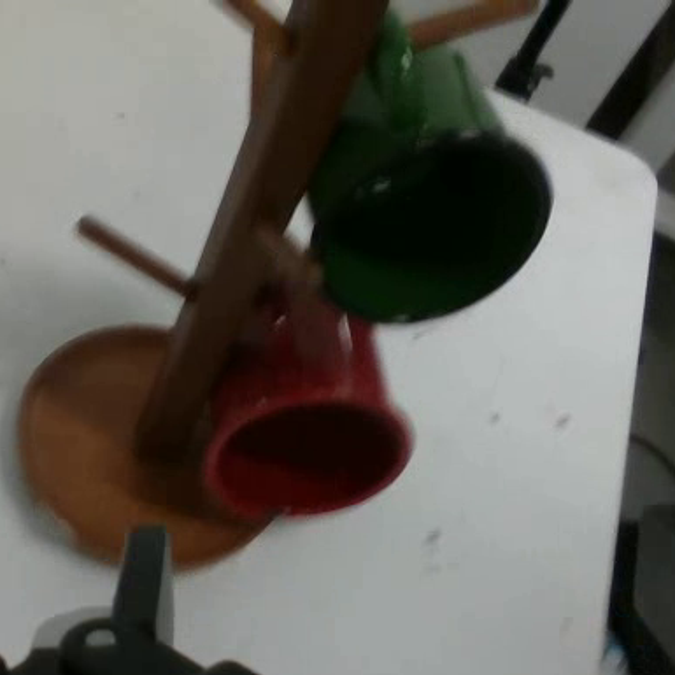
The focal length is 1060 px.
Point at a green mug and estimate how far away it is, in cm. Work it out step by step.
Position in the image: (430, 202)
Endpoints: (329, 144), (539, 241)
Apparent size = sqrt((539 - 329)^2 + (241 - 144)^2) = 231 px
Actual size: about 8.0 cm
Depth = focal length * actual size / apparent size = 1060 * 8.0 / 231 = 36.7 cm
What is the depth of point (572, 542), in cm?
59.6
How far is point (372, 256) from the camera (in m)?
0.387
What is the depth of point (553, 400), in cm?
65.2
